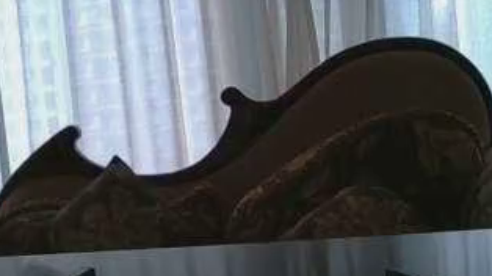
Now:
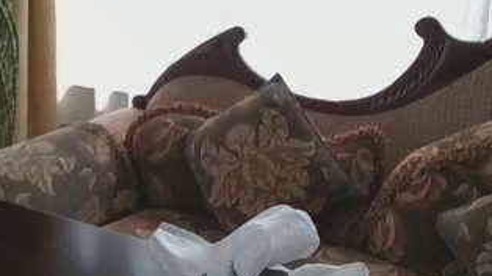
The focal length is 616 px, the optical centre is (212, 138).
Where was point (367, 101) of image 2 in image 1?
[196, 165]
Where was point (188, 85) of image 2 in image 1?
[34, 186]
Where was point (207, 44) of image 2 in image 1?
[45, 147]
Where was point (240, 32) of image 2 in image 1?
[73, 130]
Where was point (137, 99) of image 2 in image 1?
out of view
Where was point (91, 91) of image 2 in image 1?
out of view
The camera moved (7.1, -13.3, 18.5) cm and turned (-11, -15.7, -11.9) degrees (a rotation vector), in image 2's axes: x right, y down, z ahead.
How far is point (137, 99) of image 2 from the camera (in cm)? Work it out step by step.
Same point in image 1: out of view, so can't triangulate
Depth ≈ 201.1 cm
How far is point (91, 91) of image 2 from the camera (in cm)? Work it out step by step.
Same point in image 1: out of view, so can't triangulate
Depth ≈ 284.1 cm
